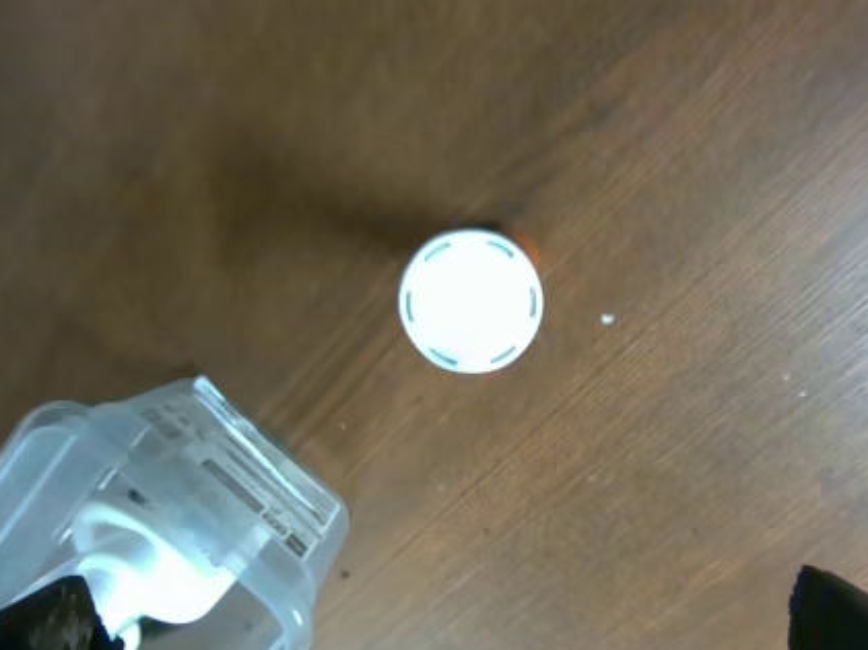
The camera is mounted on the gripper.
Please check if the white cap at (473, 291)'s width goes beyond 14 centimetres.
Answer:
No
